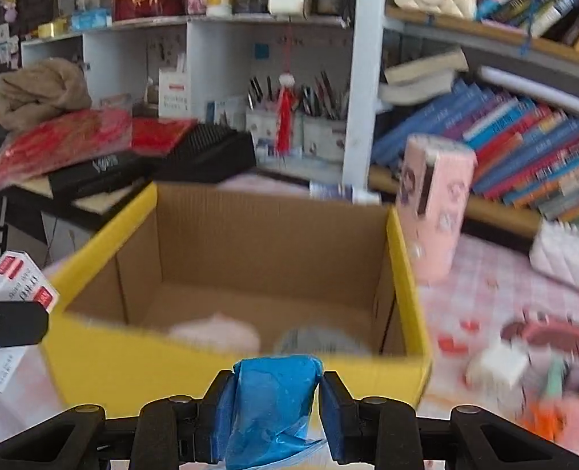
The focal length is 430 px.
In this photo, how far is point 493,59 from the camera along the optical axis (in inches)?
24.63

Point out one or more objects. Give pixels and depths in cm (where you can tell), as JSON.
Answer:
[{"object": "yellow box", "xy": [232, 357]}, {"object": "blue bag", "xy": [269, 414], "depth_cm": 12.6}]

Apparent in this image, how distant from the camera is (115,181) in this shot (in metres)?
0.656

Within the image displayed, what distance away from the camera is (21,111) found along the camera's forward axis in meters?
0.950

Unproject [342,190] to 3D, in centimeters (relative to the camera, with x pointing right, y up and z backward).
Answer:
(8.5, 7.2, -68.4)

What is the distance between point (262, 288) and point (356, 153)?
345 millimetres

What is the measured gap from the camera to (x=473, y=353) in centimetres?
38.8

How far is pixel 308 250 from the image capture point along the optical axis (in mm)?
420

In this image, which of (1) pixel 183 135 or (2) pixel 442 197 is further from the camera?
(1) pixel 183 135

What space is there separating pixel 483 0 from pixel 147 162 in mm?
616

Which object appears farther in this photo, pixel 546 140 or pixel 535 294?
pixel 546 140

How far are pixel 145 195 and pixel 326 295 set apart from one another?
0.208m

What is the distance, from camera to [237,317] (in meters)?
0.415

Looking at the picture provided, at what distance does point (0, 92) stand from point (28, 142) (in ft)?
1.123

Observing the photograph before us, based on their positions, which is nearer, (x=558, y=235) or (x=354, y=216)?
(x=354, y=216)

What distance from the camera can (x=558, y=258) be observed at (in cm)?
50.9

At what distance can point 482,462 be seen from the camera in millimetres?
62

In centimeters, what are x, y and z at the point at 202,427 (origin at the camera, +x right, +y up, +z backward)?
(-2.0, -4.5, -9.1)
